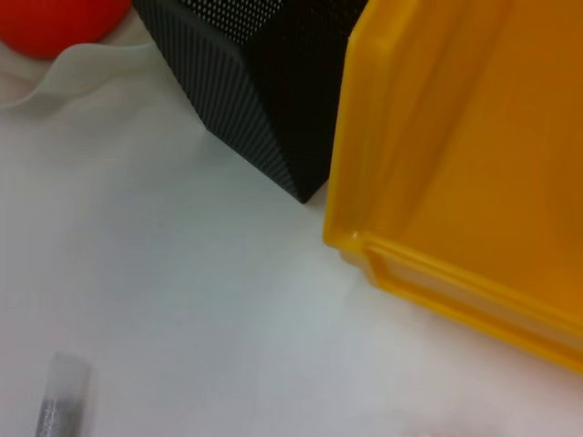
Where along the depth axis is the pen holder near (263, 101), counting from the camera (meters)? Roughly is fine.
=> About 0.19 m
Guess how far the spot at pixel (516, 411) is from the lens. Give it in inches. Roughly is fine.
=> About 8 in
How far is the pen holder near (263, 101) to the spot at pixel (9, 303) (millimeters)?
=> About 170 mm
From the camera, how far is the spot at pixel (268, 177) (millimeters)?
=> About 267 mm
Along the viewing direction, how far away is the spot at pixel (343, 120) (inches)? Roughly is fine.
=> About 6 in
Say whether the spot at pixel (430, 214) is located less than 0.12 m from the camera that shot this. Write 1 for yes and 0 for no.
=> 0
